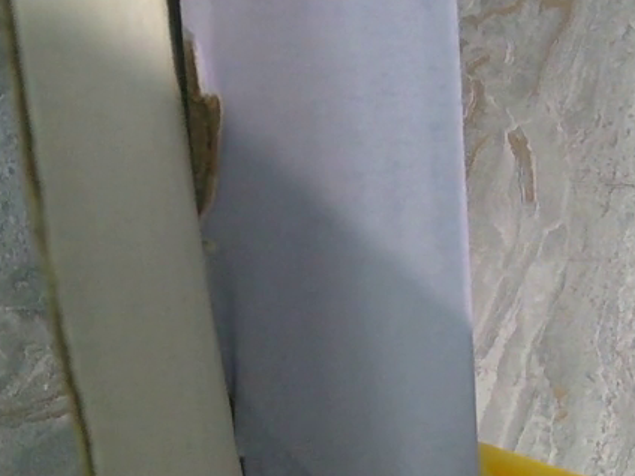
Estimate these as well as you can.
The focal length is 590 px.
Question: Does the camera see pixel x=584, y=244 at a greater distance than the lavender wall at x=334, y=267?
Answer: Yep.

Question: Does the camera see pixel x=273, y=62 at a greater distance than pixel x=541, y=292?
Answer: Nope.

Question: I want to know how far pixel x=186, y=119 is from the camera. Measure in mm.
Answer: The depth is 64 mm.

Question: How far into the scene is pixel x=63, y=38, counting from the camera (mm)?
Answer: Maybe 43 mm.

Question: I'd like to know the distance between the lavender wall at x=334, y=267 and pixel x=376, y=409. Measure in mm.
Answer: Best guess: 16 mm.

